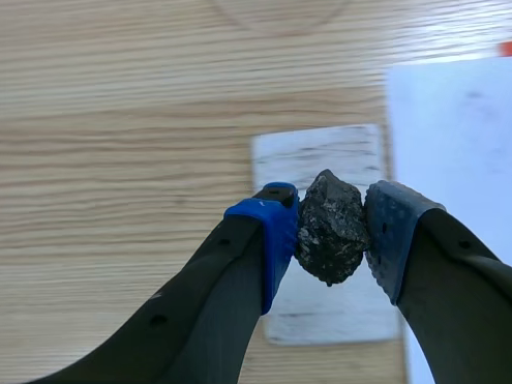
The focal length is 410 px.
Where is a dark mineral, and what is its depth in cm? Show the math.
Position in the image: (333, 238)
Edges: (305, 269), (357, 190)
Apparent size = sqrt((357 - 305)^2 + (269 - 190)^2) = 95 px
Real size ≈ 3.2 cm
Distance = focal length * real size / apparent size = 410 * 3.2 / 95 = 13.8 cm
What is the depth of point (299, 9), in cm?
20.8
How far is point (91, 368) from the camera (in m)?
0.066
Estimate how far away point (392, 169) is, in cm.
19.7
